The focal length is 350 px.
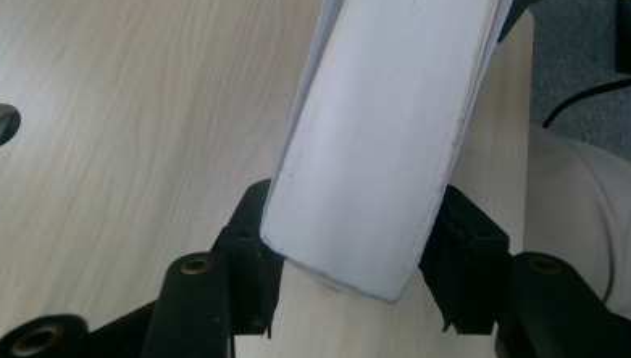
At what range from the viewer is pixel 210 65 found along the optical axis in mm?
363

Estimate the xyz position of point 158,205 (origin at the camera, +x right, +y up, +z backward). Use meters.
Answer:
(-0.143, -0.024, -0.317)

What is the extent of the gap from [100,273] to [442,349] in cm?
29.3

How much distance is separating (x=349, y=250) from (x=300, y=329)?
0.751ft

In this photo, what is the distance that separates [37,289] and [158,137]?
0.166 metres

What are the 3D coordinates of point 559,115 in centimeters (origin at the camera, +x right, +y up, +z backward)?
(74.6, 19.5, -106.4)

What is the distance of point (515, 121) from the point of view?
0.335 m

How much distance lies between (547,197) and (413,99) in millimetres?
375

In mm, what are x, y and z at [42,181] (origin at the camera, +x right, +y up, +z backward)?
(-258, -2, -327)

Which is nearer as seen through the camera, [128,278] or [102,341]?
[102,341]

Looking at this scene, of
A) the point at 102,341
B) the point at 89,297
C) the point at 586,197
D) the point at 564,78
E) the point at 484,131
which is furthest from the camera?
the point at 564,78

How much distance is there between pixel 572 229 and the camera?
1.196 ft

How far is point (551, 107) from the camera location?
3.510 feet

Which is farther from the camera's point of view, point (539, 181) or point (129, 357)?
point (539, 181)

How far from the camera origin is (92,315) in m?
0.289

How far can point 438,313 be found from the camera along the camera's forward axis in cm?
28.1

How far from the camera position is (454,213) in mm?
85

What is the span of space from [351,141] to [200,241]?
0.851ft

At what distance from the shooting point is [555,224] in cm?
36.8

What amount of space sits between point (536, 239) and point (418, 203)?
0.367 m

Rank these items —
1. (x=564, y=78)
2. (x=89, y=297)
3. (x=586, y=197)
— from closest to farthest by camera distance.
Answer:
(x=89, y=297) < (x=586, y=197) < (x=564, y=78)

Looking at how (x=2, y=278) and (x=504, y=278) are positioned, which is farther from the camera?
(x=2, y=278)

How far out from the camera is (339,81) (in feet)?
0.260
